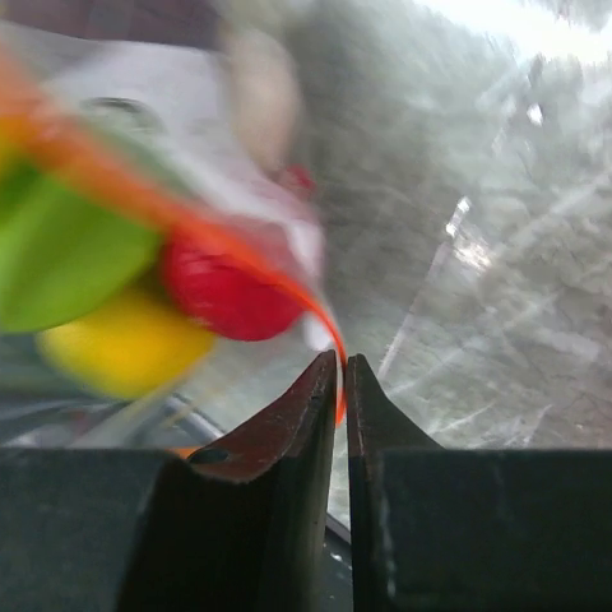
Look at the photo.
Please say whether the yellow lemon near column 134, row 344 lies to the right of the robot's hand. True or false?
false

